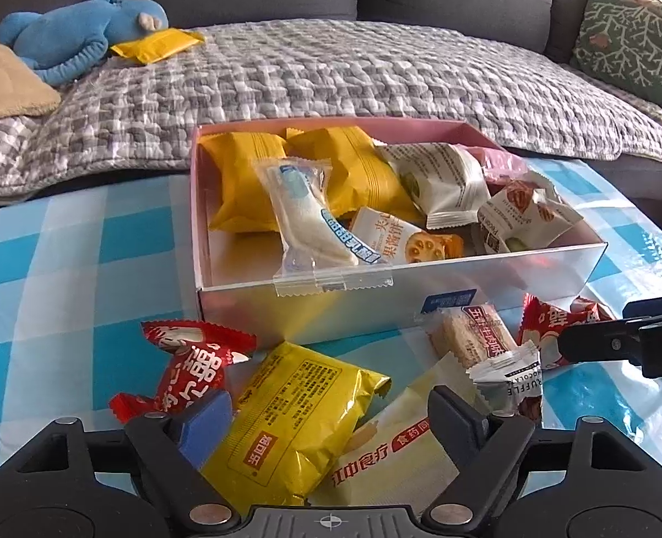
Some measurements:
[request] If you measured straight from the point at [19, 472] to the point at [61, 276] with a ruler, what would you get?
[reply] about 0.214 meters
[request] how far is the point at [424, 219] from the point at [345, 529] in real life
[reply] about 0.246 meters
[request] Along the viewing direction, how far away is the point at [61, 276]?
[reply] about 0.234 meters
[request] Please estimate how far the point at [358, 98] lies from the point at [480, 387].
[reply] about 0.317 meters
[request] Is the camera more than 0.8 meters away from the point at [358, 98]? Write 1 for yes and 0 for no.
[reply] 0
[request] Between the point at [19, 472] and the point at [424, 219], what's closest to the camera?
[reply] the point at [19, 472]
